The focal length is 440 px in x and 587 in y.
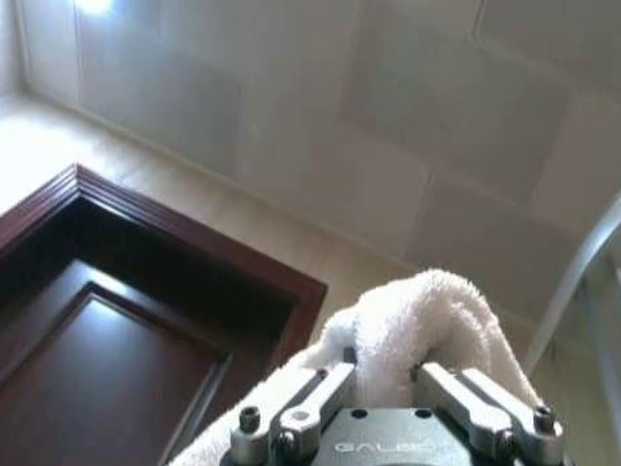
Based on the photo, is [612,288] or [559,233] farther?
[559,233]

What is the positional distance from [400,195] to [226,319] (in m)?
0.585

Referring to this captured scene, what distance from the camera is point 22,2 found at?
1.507 meters

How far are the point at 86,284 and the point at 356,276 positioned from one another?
766mm

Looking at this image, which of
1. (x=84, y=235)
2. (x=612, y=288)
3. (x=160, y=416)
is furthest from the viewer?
(x=84, y=235)

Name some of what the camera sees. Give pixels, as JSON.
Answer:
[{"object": "towel", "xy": [408, 315]}]

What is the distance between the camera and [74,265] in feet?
4.343

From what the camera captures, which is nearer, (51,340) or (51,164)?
(51,340)

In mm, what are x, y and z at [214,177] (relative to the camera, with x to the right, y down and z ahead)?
(-319, -145, 1532)

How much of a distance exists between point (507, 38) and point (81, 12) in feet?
4.251

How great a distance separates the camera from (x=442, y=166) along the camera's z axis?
1.248 m

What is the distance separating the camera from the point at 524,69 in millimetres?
1072

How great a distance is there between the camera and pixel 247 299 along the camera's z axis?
1285 millimetres

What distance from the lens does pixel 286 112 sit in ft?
4.434

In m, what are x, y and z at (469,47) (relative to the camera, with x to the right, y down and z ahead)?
(0.420, -0.366, 1.099)

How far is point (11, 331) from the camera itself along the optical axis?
3.805 feet

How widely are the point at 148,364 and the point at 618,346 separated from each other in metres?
1.059

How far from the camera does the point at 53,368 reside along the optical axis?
1122mm
